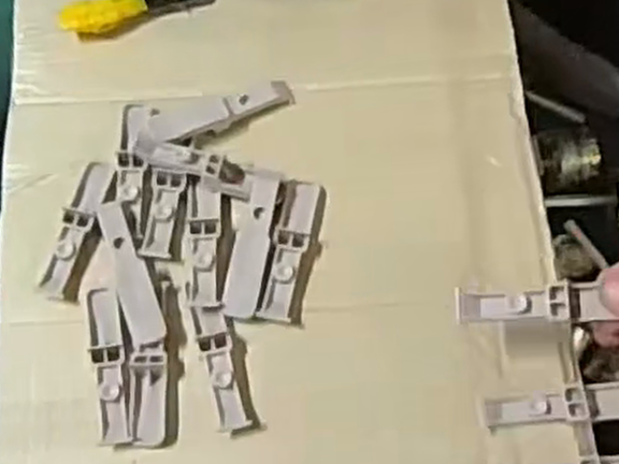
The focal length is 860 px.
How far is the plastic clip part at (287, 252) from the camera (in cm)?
52.6
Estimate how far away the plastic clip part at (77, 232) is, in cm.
53.6
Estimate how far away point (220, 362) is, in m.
0.494
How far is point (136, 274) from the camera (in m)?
0.516
